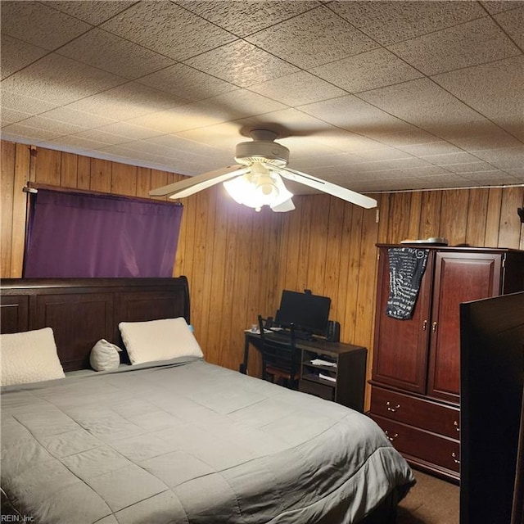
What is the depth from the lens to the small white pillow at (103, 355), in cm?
342.6
